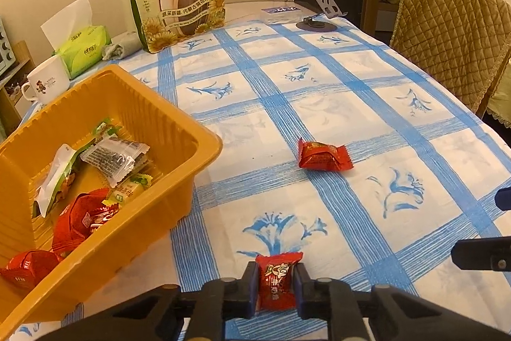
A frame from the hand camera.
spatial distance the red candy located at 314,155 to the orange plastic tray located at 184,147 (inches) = 4.0
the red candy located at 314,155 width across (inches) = 0.9
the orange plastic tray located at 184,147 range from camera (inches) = 6.9
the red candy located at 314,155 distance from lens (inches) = 8.4
